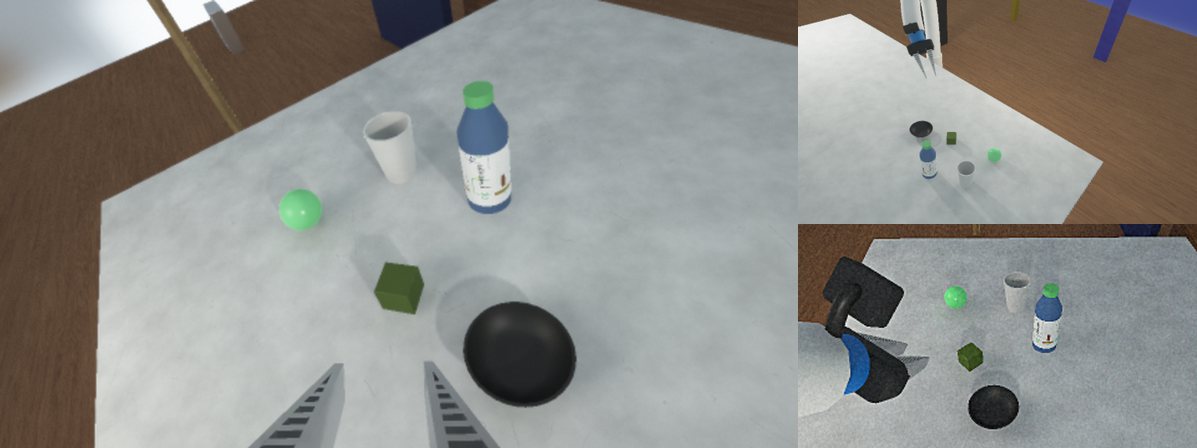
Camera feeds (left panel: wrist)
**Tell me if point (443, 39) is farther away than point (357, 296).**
yes

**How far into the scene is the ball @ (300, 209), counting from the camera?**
0.515m

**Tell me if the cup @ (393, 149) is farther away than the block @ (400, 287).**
yes

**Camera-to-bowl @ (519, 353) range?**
0.374m

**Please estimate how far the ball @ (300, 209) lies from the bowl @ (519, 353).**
0.311m

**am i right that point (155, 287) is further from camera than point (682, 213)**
yes

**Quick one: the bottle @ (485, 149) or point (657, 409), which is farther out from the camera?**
the bottle @ (485, 149)

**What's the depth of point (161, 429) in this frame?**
0.414m

